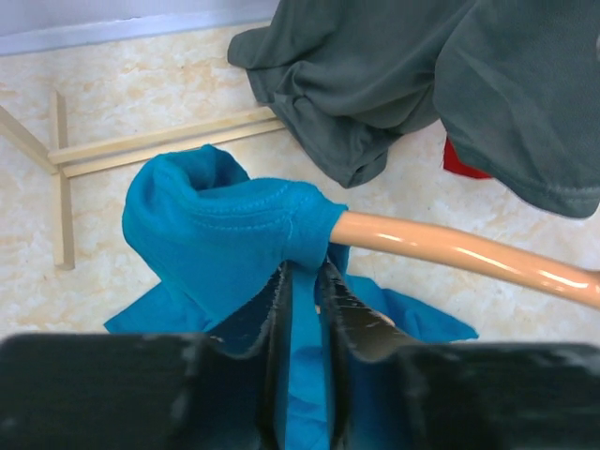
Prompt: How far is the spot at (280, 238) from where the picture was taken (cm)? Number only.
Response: 14.8

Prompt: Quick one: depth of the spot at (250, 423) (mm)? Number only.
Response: 60

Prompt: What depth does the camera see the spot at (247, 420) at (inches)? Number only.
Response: 2.3

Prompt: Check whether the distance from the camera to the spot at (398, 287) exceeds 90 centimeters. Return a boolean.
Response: false

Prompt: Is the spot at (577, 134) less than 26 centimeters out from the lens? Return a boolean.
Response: true

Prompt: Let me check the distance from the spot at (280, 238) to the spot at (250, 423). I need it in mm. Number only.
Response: 92

